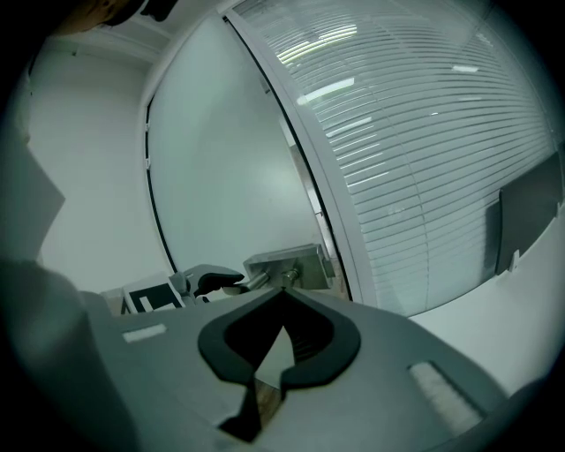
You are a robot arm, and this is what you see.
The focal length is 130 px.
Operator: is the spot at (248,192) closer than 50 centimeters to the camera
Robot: yes
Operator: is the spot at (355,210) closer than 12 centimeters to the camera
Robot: no
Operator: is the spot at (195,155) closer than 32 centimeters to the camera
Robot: no
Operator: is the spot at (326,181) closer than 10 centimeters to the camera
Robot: no
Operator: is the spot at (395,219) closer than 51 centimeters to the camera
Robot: yes
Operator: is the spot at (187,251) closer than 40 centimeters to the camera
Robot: no
